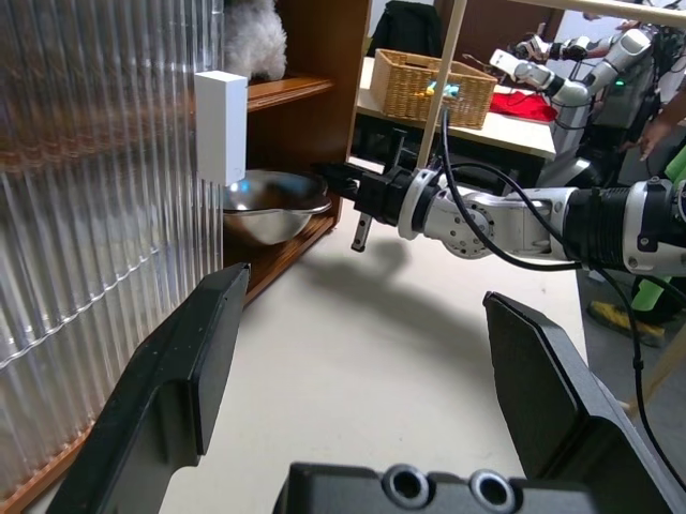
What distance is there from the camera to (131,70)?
164 millimetres

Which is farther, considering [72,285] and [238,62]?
[238,62]

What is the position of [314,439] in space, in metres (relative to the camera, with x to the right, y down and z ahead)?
(-0.018, 0.112, 0.260)

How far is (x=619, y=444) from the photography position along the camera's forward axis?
0.215 feet

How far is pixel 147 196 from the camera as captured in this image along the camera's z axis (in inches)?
7.68

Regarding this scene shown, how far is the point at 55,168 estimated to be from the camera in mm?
148

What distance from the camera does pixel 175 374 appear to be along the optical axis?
0.067m

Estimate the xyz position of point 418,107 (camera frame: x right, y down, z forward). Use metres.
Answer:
(0.178, -0.359, 0.998)

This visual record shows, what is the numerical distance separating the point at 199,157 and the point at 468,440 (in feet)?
0.788

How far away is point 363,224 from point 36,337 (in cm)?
31.1

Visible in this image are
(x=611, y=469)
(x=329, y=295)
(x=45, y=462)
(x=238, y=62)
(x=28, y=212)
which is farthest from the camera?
(x=329, y=295)

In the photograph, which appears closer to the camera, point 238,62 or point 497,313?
point 497,313

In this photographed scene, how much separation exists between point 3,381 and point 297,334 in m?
0.205

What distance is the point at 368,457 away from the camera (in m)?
0.257

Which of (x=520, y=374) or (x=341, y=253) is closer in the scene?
(x=520, y=374)

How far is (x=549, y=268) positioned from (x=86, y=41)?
32.3 centimetres

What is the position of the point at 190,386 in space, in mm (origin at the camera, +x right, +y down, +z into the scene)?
(-24, 20, 67)

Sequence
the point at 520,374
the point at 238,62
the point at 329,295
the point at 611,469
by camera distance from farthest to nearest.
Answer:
the point at 329,295 → the point at 238,62 → the point at 520,374 → the point at 611,469

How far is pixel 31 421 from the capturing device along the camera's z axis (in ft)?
0.594

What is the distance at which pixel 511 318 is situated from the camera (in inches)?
3.77

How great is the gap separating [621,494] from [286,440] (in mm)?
220

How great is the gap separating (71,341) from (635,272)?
0.357 metres

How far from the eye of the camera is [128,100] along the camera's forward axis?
167 mm
